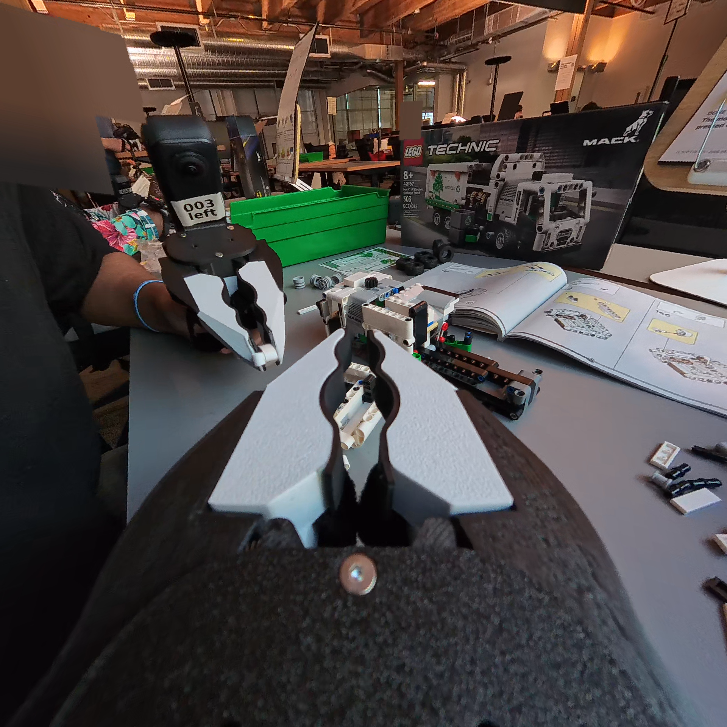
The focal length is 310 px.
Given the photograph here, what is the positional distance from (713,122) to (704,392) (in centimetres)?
30.1

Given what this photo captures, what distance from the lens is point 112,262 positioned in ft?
1.27

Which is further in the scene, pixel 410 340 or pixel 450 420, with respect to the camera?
pixel 410 340

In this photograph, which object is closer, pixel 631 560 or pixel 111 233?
pixel 631 560

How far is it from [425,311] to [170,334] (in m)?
0.33

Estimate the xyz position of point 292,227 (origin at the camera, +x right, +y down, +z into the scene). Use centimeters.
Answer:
(-12.9, -24.6, 55.2)

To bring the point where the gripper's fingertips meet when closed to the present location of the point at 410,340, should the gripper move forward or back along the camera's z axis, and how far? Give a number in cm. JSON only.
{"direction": "forward", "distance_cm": 9.7}

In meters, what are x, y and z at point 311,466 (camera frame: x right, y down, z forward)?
(-0.012, 0.024, 0.072)

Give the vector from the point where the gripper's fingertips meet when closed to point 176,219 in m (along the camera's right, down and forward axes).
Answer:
(-0.160, -0.108, 0.110)

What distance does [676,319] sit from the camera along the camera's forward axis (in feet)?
1.04

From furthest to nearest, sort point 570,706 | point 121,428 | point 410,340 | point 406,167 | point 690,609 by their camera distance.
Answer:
1. point 121,428
2. point 406,167
3. point 410,340
4. point 690,609
5. point 570,706

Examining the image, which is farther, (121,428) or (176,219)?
(121,428)

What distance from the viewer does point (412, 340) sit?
0.25 metres

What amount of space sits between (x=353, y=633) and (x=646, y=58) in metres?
7.97

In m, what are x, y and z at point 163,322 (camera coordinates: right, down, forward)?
(-0.234, -0.048, 0.356)

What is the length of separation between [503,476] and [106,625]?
76 millimetres

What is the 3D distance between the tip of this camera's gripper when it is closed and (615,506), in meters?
0.17

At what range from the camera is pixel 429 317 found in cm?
25.6

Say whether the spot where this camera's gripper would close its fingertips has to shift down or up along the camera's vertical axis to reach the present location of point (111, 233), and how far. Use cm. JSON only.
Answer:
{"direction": "up", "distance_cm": 32.3}

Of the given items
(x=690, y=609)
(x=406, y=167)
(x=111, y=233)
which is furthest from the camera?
(x=111, y=233)

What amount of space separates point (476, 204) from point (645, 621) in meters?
0.54

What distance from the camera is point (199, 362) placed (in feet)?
1.09

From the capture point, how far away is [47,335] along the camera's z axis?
0.23 metres

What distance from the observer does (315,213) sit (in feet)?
1.83

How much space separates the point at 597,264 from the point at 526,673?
552 mm

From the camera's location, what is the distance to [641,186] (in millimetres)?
1089

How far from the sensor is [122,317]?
0.38 m
